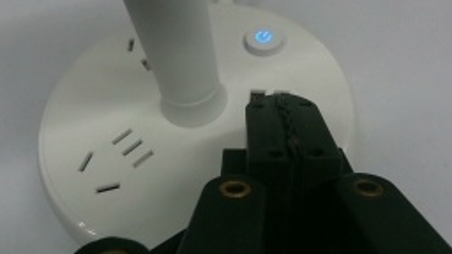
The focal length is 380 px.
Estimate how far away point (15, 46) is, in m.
0.211
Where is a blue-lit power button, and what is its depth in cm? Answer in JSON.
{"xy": [263, 39], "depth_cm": 15.6}
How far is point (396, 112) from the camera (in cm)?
17.0
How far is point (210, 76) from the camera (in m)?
0.125
